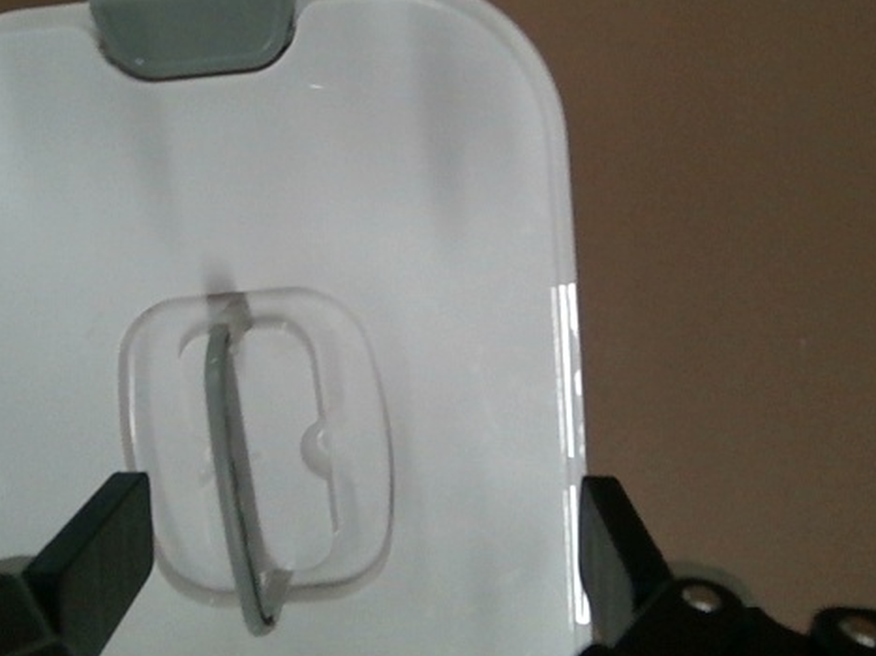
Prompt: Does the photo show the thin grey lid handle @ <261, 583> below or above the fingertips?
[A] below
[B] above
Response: A

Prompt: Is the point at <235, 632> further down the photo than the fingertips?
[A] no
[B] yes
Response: B

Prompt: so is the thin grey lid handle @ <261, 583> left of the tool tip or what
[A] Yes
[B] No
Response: A

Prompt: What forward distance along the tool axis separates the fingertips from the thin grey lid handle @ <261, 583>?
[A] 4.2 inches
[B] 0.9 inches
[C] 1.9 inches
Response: A

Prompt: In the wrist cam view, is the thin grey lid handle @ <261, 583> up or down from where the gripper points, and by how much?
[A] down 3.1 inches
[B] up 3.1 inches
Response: A

